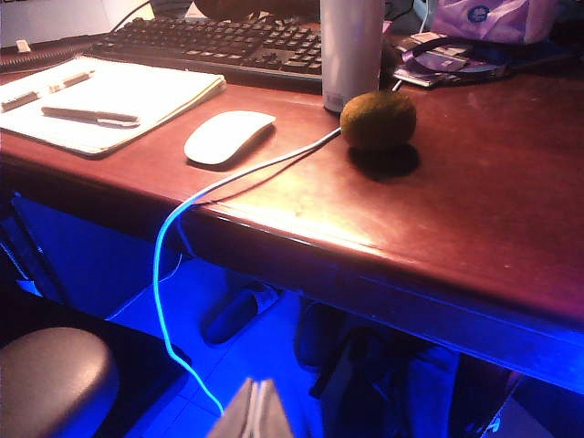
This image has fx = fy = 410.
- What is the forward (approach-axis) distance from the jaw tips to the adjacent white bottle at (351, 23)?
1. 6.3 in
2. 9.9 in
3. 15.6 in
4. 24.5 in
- 3. 15.6 in
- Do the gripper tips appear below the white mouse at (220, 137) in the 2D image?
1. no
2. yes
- 2. yes
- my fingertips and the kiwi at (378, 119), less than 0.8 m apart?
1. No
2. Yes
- 2. Yes
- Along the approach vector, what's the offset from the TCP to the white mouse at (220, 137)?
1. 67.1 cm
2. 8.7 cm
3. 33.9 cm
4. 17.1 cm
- 3. 33.9 cm
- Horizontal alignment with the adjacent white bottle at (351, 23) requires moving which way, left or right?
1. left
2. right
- 2. right
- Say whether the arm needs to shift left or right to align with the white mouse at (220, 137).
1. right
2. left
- 2. left
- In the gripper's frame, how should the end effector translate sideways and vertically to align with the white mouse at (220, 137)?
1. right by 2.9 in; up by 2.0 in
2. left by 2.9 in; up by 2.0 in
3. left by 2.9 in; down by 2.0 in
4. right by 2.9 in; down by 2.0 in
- 3. left by 2.9 in; down by 2.0 in
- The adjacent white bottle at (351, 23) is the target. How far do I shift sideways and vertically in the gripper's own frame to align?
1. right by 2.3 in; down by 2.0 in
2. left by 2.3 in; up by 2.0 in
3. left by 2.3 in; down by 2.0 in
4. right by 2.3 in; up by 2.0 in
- 4. right by 2.3 in; up by 2.0 in
